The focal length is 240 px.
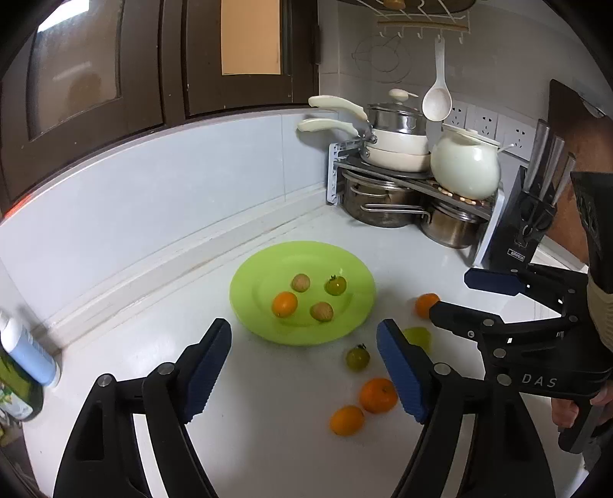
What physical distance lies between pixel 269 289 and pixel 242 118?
0.31 metres

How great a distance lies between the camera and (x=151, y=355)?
26.4cm

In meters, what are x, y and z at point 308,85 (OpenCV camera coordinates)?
(0.013, -0.448, 0.484)

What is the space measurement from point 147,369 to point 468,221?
2.047 feet

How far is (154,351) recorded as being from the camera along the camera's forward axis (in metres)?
0.27

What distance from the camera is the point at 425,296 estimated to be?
1.019 feet

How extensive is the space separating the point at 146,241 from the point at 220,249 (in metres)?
0.15

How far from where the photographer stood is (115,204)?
0.876ft

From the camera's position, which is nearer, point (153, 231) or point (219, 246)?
point (153, 231)

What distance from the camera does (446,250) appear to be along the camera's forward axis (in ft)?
1.50

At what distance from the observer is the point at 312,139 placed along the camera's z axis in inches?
19.71

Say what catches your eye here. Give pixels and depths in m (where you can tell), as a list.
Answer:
- white teapot (464, 171): 0.329 m
- green plate (356, 276): 0.376 m
- green tomato (336, 285): 0.343 m
- knife block (525, 226)

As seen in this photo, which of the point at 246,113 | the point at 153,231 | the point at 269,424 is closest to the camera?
the point at 269,424

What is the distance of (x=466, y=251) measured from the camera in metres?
0.45

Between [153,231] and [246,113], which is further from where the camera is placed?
[246,113]

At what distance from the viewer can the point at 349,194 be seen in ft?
1.75

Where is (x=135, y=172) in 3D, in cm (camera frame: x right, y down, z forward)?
(-25.5, -13.2, 27.2)

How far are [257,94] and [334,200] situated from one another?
33.3cm
